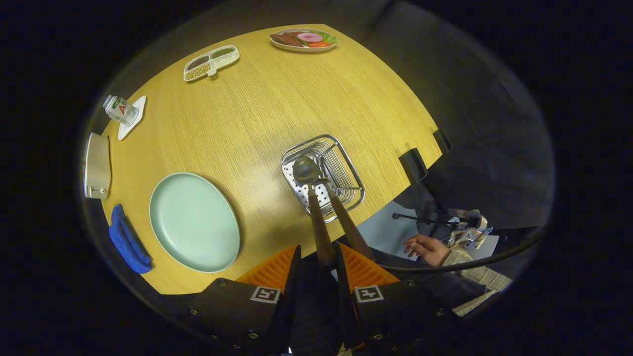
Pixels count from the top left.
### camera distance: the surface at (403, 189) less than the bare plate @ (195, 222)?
No.

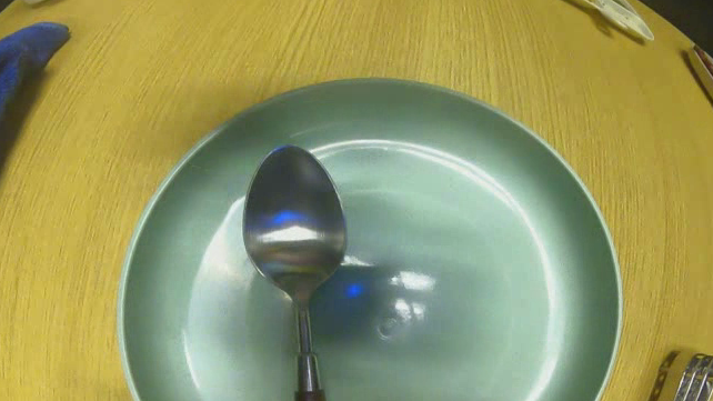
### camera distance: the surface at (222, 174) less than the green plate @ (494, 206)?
Yes.

